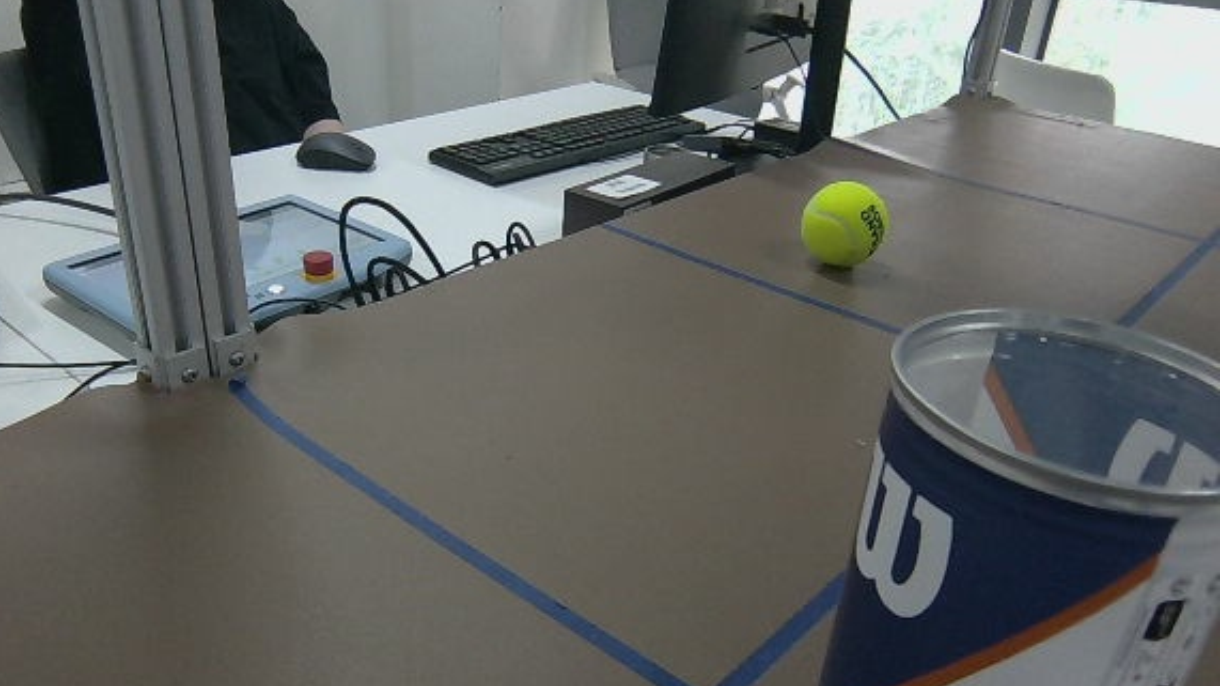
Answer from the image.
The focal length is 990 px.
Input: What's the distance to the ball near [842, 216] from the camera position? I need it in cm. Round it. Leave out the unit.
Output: 78
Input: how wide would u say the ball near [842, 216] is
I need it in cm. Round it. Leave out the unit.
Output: 7
